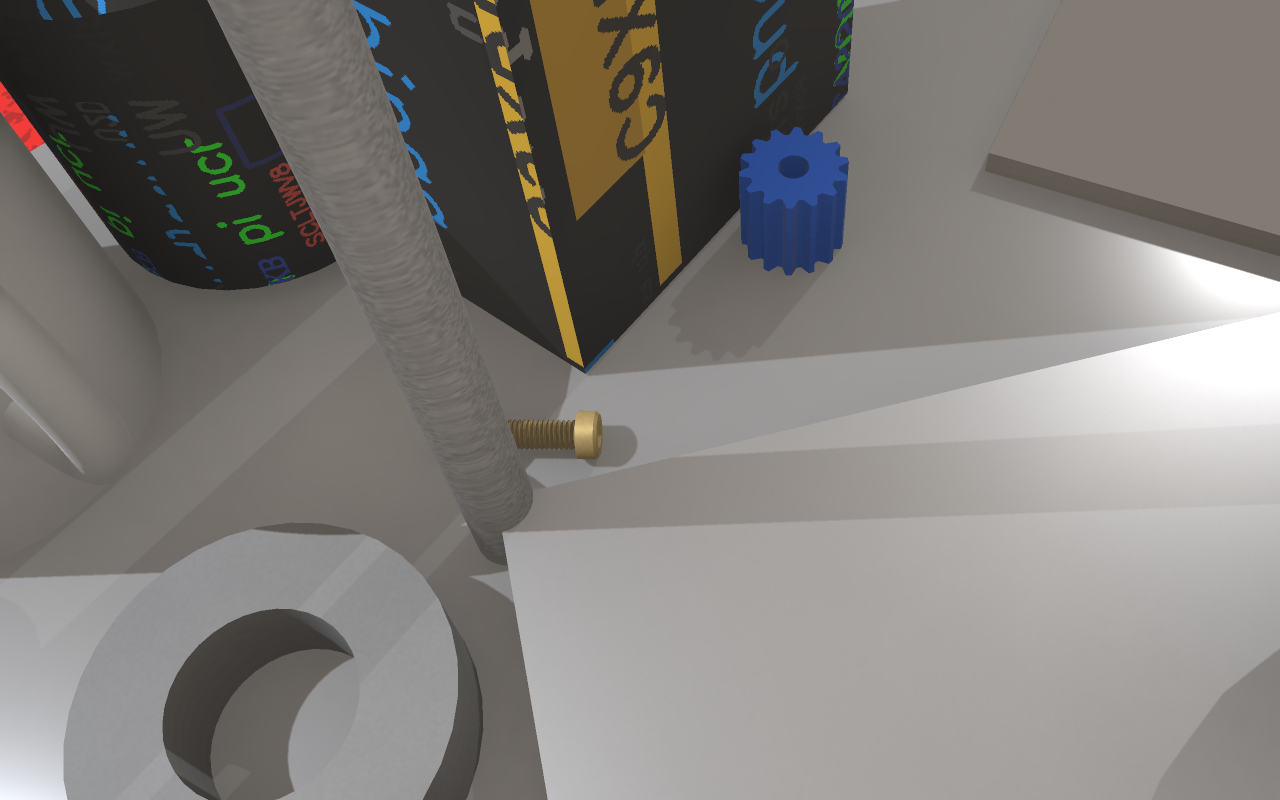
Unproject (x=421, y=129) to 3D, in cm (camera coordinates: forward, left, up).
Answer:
(20.4, 3.8, 4.7)

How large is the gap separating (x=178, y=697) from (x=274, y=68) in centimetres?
11.9

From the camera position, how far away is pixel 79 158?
0.733 feet

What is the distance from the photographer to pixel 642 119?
206 millimetres

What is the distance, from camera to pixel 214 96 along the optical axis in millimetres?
209

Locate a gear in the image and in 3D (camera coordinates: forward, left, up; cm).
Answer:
(793,200), at (23.0, -3.0, 3.9)

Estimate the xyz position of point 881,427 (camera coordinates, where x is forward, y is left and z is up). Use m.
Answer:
(0.209, -0.043, -0.005)

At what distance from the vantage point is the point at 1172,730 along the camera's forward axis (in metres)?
0.176

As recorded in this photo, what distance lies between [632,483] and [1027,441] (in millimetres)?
69

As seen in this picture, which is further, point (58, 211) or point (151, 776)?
point (58, 211)

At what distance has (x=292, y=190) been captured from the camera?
9.16 inches

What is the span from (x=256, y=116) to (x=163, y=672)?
100 millimetres

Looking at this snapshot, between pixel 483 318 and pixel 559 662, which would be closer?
pixel 559 662

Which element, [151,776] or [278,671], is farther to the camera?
[278,671]

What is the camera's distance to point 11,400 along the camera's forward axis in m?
0.206

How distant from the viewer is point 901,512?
0.200 meters

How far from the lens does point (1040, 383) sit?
211 millimetres

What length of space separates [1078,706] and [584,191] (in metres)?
0.115
